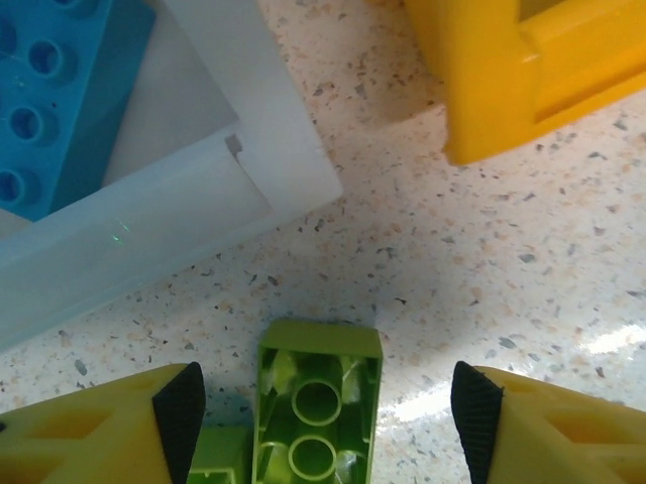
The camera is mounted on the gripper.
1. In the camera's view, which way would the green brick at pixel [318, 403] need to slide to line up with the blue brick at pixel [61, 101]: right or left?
left
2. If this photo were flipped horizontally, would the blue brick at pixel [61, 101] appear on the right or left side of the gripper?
right
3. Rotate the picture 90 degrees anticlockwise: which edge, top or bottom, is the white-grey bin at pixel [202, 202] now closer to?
bottom
